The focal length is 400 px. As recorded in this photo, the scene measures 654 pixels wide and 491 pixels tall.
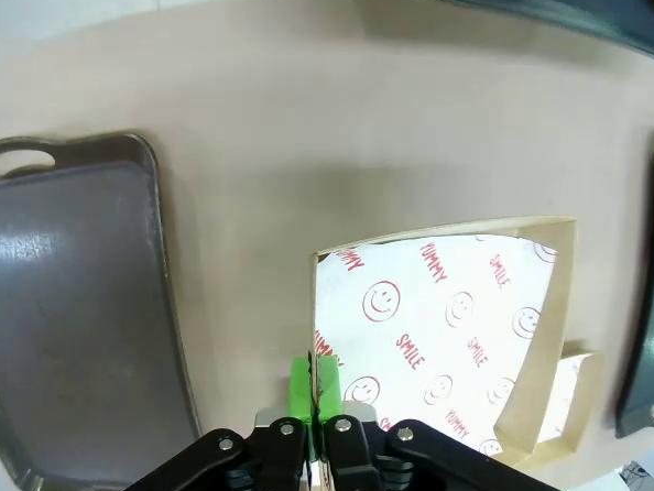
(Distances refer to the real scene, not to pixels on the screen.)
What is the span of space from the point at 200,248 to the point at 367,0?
0.24 metres

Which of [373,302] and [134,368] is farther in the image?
[134,368]

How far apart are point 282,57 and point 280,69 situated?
0.01 m

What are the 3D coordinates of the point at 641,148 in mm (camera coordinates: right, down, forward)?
(351, -112, 339)

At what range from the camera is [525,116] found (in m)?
0.32

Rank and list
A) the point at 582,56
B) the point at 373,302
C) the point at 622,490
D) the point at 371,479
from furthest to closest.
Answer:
the point at 622,490, the point at 582,56, the point at 373,302, the point at 371,479

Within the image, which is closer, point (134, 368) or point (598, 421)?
point (134, 368)

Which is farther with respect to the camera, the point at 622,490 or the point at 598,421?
the point at 622,490

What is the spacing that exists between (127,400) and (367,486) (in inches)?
12.87

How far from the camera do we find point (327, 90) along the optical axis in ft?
0.97

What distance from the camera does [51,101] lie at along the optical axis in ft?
0.88

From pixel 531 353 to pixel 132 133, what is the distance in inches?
12.47

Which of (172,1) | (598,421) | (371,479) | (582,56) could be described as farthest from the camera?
(598,421)

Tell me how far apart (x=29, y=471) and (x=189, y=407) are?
10.63 inches

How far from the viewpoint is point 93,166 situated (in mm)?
279

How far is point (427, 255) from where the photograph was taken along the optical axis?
16.0cm

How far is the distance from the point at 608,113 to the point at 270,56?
33.9cm

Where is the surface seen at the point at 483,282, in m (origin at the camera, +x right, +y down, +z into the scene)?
(0.072, 0.017, 0.173)

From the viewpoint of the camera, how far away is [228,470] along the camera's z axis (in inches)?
3.42

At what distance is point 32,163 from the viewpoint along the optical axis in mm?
272

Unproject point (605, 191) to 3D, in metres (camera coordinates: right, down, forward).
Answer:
(0.289, -0.059, 0.344)

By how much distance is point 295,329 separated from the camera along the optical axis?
331mm

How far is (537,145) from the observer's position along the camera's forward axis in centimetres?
32.5
